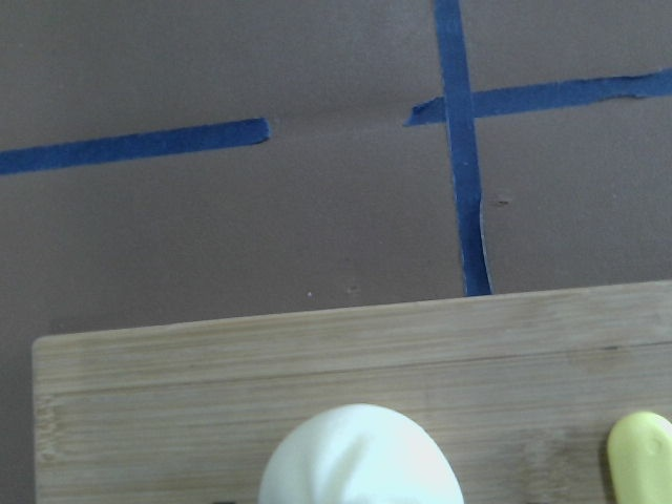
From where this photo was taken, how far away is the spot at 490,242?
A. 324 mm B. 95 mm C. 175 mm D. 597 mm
C
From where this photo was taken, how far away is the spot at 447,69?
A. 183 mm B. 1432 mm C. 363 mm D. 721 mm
A
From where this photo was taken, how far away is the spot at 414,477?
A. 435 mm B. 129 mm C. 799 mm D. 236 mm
B
